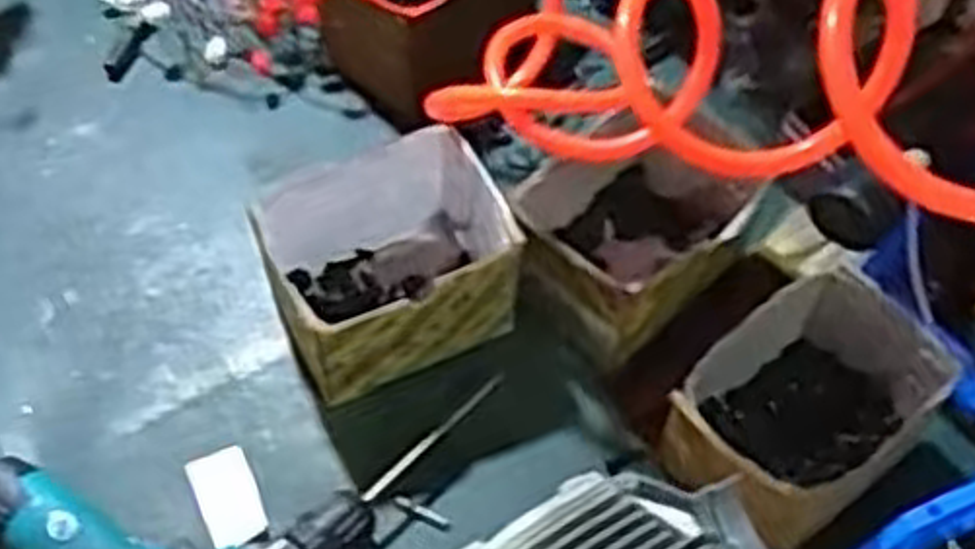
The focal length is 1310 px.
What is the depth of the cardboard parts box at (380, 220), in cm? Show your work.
Edge pixels: (276, 309), (511, 211)
True size ~ 16.4 cm
Apparent size = sqrt((511 - 276)**2 + (309 - 211)**2) = 255 px
Distance from the camera = focal length * true size / apparent size = 1310 * 16.4 / 255 = 84.3 cm
